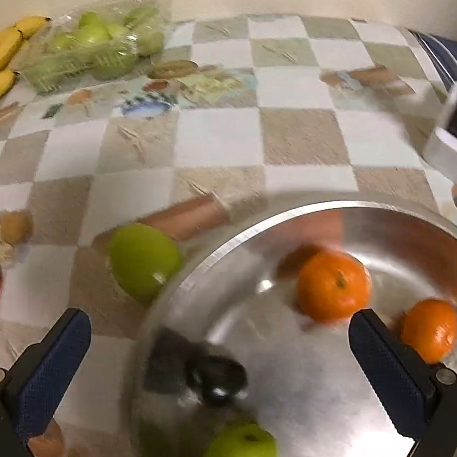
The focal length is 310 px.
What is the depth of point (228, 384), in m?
0.136
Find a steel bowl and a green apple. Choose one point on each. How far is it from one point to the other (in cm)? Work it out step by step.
Steel bowl: at (231, 302), depth ≈ 16.9 cm
Green apple: at (143, 258), depth ≈ 15.8 cm
Offset across the image ≈ 5.5 cm
Depth offset = 16.9 - 15.8 = 1.1 cm
Distance = √(offset across the image² + depth offset²) = √(5.5² + 1.1²) = 5.6 cm
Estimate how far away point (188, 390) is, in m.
0.148
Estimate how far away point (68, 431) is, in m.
0.144
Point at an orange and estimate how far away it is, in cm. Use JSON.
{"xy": [430, 325], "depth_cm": 12.7}
